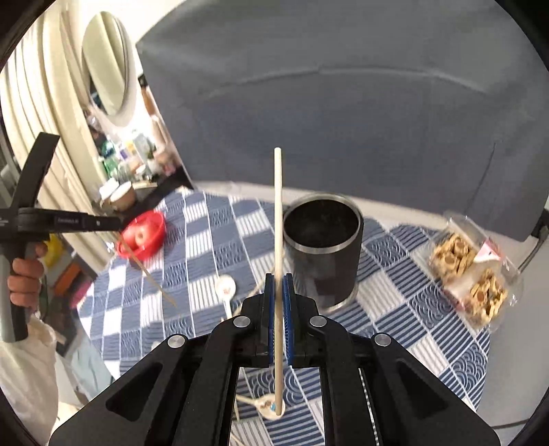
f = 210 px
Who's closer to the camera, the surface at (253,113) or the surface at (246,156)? the surface at (253,113)
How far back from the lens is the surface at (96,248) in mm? 920 millimetres
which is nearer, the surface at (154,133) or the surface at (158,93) the surface at (158,93)
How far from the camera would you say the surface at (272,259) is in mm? 429 millimetres
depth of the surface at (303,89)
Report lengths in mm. 353 millimetres
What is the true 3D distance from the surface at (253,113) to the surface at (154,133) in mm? 467 millimetres
